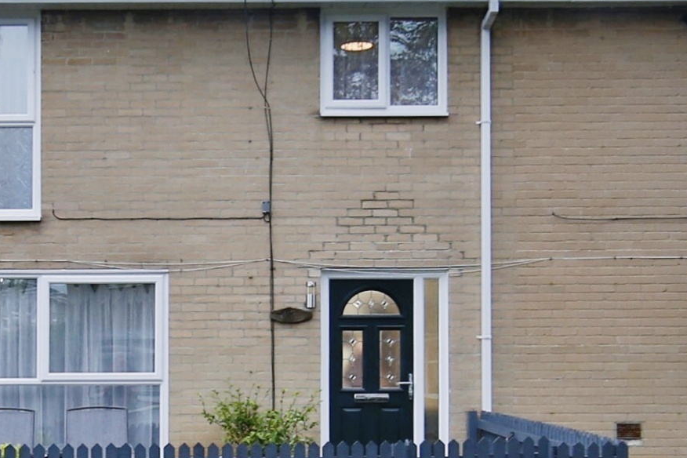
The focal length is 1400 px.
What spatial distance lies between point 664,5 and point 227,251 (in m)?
4.72

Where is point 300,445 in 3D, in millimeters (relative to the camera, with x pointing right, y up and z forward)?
(-310, -1563, 10110)

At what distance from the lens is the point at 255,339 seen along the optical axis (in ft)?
42.5

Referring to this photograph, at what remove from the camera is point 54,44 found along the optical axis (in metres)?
13.0

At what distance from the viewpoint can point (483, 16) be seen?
13.4 m

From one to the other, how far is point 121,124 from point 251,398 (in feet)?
9.28

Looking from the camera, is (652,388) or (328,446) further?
(652,388)

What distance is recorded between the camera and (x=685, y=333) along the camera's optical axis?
527 inches

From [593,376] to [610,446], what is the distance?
10.2 feet

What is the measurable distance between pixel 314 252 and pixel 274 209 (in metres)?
0.55

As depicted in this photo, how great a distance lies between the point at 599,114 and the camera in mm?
13458

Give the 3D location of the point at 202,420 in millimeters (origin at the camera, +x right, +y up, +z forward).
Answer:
(-1298, -1772, 12863)

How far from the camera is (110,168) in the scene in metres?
12.9

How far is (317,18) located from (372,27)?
537 millimetres

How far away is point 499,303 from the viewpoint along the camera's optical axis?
522 inches

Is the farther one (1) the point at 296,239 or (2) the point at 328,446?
(1) the point at 296,239

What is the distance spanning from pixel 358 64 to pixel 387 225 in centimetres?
155

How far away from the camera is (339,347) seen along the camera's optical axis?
519 inches

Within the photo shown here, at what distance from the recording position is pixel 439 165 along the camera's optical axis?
13.3 meters

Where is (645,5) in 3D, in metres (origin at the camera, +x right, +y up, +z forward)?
(2.83, 2.11, 13.49)
